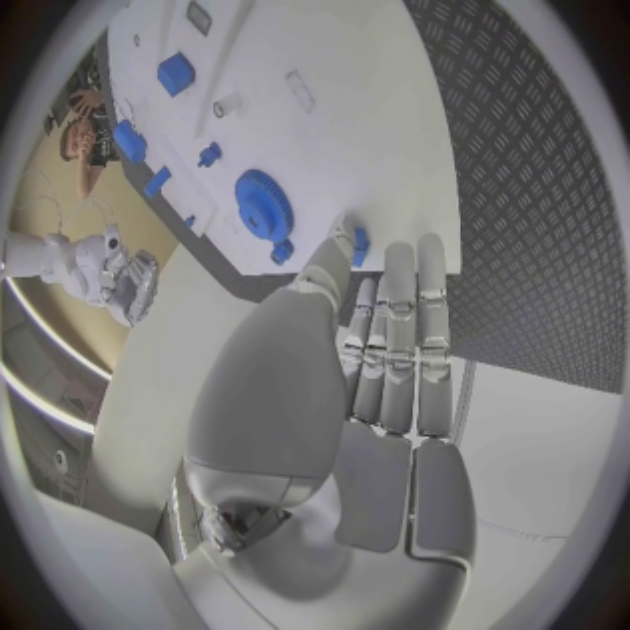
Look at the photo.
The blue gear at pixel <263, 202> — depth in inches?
5.0 inches

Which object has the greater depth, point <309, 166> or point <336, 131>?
Point <309, 166>

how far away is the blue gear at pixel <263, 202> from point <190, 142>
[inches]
3.9 inches

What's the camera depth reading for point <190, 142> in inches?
4.5 inches

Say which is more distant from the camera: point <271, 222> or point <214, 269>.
Point <214, 269>

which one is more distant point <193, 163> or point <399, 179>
Point <193, 163>

